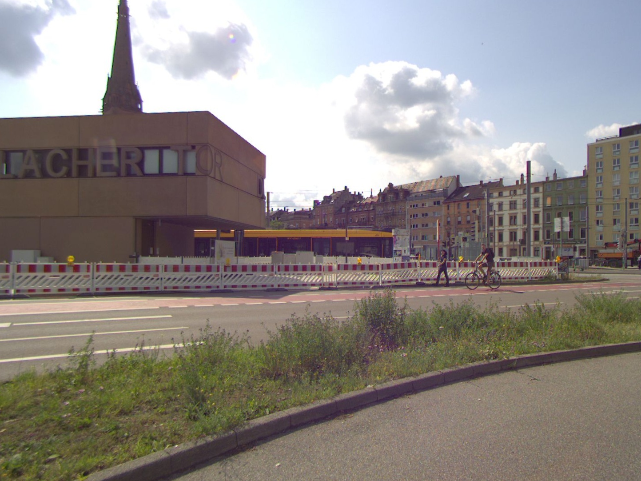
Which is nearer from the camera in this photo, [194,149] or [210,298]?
[210,298]

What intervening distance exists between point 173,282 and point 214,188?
647cm

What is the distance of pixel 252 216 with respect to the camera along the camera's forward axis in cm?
2710

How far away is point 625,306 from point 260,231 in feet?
87.2

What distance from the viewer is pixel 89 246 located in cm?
2126

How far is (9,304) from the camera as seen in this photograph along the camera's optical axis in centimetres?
1076

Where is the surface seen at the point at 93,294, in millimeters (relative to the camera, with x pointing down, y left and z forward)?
(1566, 6764, 13435)

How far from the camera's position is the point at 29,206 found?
21.8 metres

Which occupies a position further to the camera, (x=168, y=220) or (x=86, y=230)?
(x=168, y=220)

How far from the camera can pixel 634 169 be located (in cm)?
7694

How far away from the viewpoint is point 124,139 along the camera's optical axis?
69.1 ft

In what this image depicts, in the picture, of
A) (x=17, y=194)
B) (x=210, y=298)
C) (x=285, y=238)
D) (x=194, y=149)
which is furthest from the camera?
(x=285, y=238)

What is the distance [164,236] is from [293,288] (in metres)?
10.6

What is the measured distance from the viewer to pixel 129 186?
20.9 meters

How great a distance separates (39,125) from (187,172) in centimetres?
784

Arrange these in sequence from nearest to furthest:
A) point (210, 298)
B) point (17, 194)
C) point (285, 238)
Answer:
1. point (210, 298)
2. point (17, 194)
3. point (285, 238)

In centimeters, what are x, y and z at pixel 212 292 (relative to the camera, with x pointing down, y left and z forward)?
(163, 350, 1434)

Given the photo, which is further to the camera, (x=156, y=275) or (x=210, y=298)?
(x=156, y=275)

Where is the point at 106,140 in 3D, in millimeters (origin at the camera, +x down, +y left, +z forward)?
(-4526, 10030, 21206)

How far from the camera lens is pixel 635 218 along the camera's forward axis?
251ft

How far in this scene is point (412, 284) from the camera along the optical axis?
18958 millimetres

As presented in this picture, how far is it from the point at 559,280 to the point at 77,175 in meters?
23.7

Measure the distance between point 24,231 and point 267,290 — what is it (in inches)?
558
